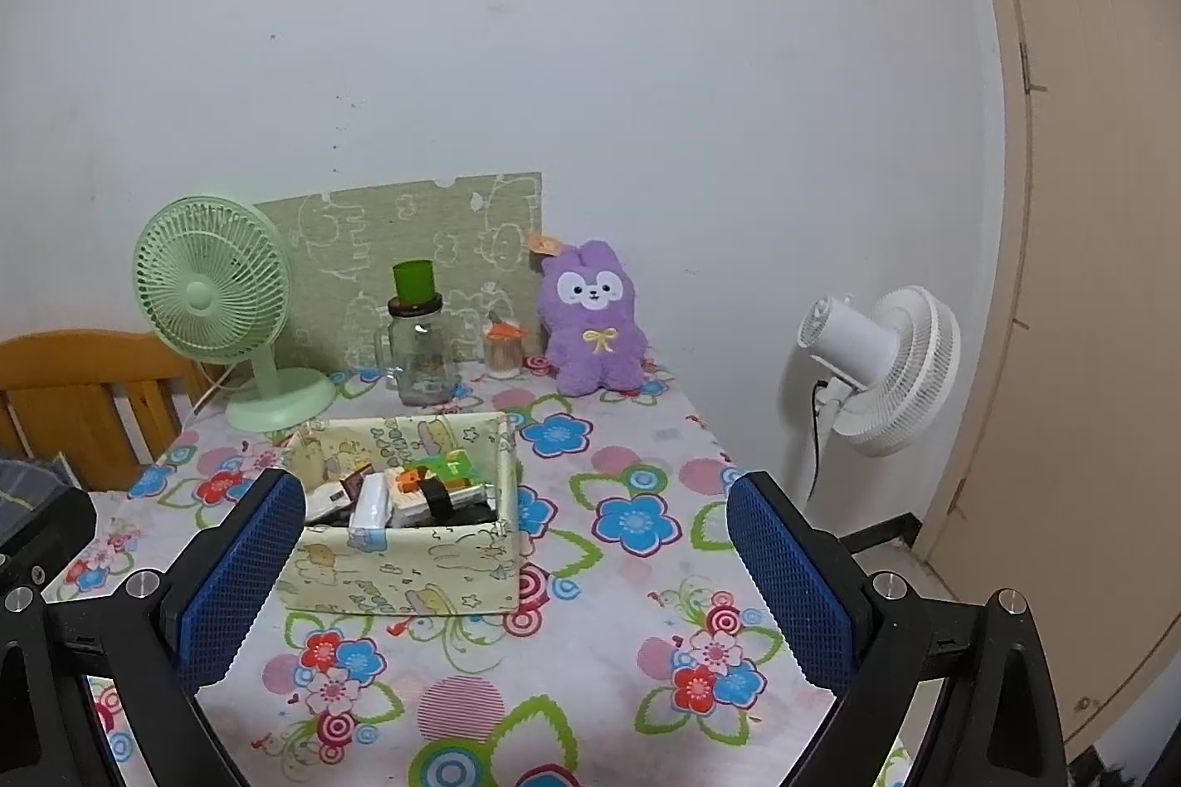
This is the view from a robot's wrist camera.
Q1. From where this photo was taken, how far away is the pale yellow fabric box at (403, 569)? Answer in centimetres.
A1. Approximately 32.3 centimetres

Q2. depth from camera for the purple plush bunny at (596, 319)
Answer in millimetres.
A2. Approximately 667 millimetres

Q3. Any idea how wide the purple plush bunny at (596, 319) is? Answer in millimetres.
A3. Approximately 122 millimetres

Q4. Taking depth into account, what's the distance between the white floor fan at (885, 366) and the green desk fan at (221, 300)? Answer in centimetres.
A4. Approximately 91.9 centimetres

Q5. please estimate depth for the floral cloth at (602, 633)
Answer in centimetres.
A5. Approximately 32.2 centimetres

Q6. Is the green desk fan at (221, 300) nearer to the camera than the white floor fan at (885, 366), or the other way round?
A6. The green desk fan

